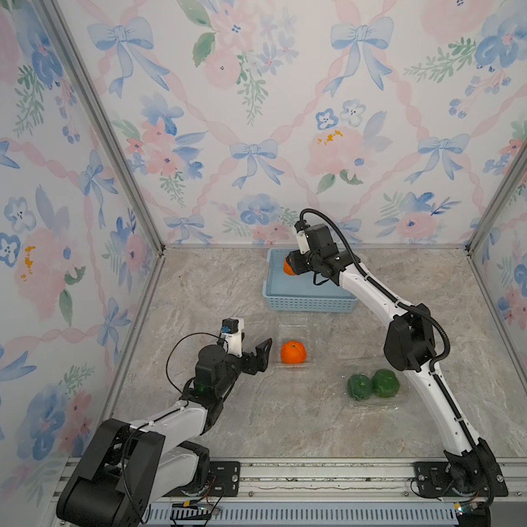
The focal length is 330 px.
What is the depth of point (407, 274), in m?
1.152
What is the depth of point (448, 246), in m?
1.263
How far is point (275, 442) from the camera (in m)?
0.812
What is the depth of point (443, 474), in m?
0.760
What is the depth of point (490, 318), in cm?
104.5
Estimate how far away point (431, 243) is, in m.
1.266
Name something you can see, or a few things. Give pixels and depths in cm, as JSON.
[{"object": "aluminium mounting rail", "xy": [520, 498], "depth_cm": 74.3}]
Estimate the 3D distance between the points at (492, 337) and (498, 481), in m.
0.401
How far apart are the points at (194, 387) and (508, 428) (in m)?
0.788
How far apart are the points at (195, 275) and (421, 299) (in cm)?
77.5
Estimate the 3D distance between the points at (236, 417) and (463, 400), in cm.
60.2
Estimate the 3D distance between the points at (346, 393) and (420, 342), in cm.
25.2
